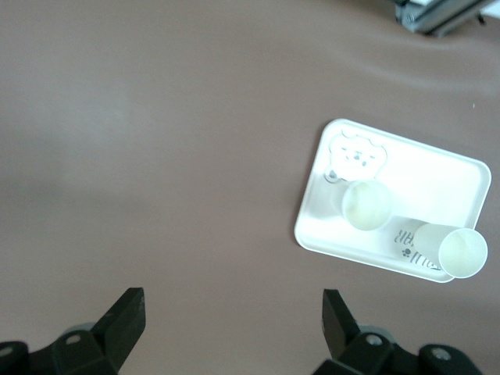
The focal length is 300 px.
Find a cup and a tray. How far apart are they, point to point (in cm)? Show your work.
Cup: pixel (455, 249), depth ≈ 47.4 cm
Tray: pixel (440, 187), depth ≈ 52.1 cm
Difference in the image plane ≈ 9.9 cm
Depth difference = 52.1 - 47.4 = 4.7 cm
Distance = √(difference in the image plane² + depth difference²) = √(9.9² + 4.7²) = 11.0 cm
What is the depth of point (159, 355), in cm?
51.2
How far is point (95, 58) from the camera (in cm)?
45.8
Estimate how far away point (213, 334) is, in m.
0.516
